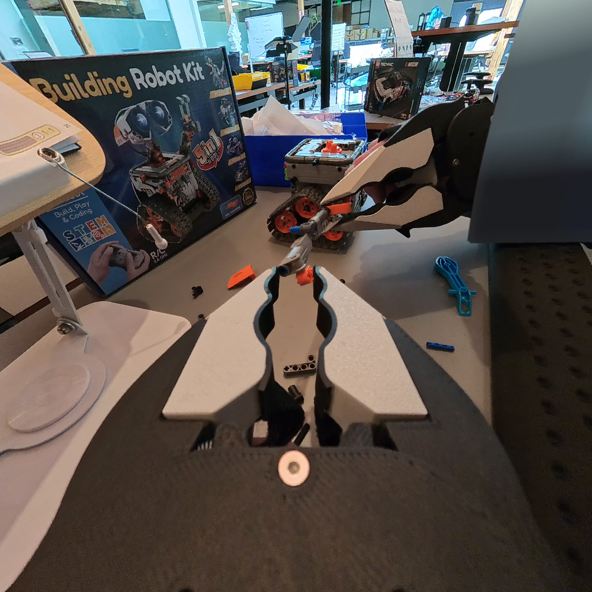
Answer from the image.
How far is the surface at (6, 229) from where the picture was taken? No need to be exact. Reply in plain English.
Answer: The distance from the camera to the surface at (6, 229) is 15 cm.
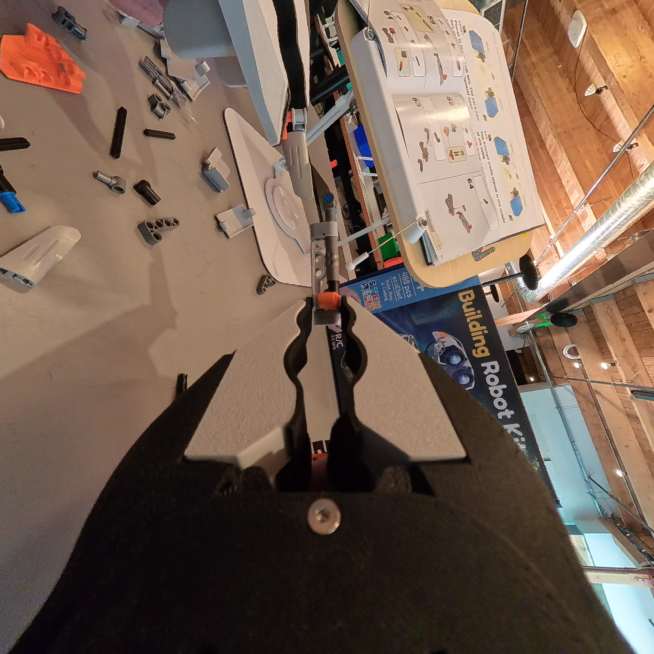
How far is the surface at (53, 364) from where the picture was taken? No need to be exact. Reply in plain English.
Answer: The distance from the camera to the surface at (53, 364) is 13 cm.
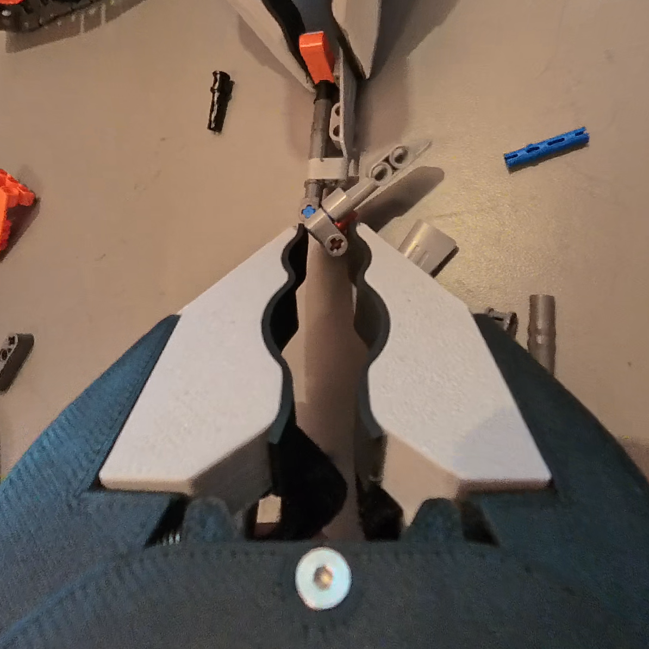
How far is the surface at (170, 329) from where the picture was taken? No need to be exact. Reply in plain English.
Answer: The distance from the camera to the surface at (170, 329) is 9 cm.
